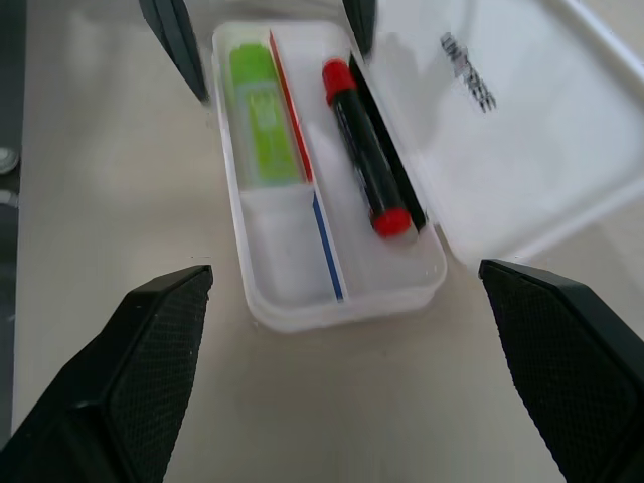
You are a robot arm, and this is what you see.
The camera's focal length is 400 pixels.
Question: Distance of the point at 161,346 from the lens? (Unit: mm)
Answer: 70

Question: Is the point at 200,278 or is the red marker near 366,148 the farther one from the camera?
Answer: red marker near 366,148

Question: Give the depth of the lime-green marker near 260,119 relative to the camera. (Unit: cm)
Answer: 20.8

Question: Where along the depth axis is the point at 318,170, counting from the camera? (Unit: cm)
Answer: 22.2

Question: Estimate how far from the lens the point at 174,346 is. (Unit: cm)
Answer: 7.6

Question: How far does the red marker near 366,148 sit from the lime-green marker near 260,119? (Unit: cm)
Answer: 5.8

